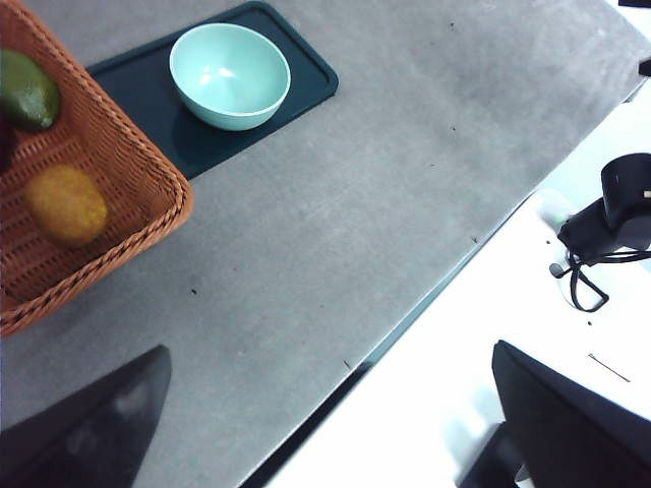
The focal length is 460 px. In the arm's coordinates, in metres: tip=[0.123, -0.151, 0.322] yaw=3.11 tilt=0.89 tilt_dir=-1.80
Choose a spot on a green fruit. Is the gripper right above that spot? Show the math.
Green fruit: pixel (31, 101)
Spot straight below the gripper: (251, 456)
Offset right in the image ≈ -0.218 m
Offset up in the image ≈ 0.273 m
Image right, in the arm's axes = (cos(yaw), sin(yaw)) = (cos(3.11), sin(3.11)) = (-1.000, 0.032)
Image up, in the arm's axes = (-sin(yaw), cos(yaw)) = (-0.032, -1.000)
Move = offset right * image right + offset up * image up = -0.218 * (-1.000, 0.032) + 0.273 * (-0.032, -1.000) = (0.209, -0.280) m
Target = tip + move = (0.123, -0.151) + (0.209, -0.280) = (0.332, -0.431) m
Distance to move = sqrt(0.209^2 + (-0.280)^2) = 0.349 m
Lined up (within 0.02 m)? 0.349 >= 0.02, so no
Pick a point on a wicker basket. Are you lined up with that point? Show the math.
Wicker basket: pixel (94, 137)
Spot straight below the gripper: (251, 456)
Offset right in the image ≈ -0.170 m
Offset up in the image ≈ 0.266 m
Image right, in the arm's axes = (cos(yaw), sin(yaw)) = (cos(3.11), sin(3.11)) = (-1.000, 0.032)
Image up, in the arm's axes = (-sin(yaw), cos(yaw)) = (-0.032, -1.000)
Move = offset right * image right + offset up * image up = -0.170 * (-1.000, 0.032) + 0.266 * (-0.032, -1.000) = (0.161, -0.271) m
Target = tip + move = (0.123, -0.151) + (0.161, -0.271) = (0.284, -0.422) m
Distance to move = sqrt(0.161^2 + (-0.271)^2) = 0.315 m
Lined up (within 0.02 m)? 0.315 >= 0.02, so no
